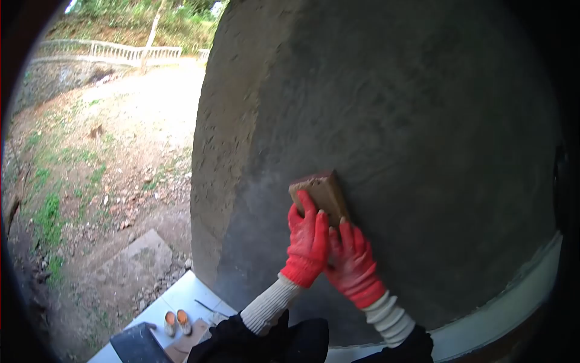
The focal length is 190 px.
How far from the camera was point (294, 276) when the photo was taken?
0.286 metres

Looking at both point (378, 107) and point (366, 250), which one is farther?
point (366, 250)

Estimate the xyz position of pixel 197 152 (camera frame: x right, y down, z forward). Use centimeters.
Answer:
(-27.4, -10.8, 52.7)

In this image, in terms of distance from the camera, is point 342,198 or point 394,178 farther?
point 342,198

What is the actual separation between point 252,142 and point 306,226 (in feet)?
0.730

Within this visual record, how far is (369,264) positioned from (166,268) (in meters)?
1.835

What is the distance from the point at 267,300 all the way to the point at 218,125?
41.1 centimetres

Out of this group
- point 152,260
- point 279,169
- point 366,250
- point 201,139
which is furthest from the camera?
point 152,260

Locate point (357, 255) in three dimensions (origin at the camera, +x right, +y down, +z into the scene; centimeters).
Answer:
(13.4, 12.7, 31.2)

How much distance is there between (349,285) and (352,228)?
110 mm

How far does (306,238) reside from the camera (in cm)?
31.3

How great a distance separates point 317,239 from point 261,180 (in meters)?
0.216

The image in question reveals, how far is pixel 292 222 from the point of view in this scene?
35.8 centimetres

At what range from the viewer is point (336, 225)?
1.115ft

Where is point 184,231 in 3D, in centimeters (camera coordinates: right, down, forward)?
(-115.8, 51.7, 187.5)

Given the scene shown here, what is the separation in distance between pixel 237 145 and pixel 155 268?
5.634ft

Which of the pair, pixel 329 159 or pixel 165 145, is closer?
pixel 329 159

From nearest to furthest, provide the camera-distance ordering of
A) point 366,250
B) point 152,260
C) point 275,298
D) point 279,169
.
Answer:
point 275,298, point 366,250, point 279,169, point 152,260

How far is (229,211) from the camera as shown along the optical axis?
1.923 ft

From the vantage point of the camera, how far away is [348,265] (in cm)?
31.0

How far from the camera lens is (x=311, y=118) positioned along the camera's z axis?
1.044 feet

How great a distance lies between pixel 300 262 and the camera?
29.7cm

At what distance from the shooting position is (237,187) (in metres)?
0.512
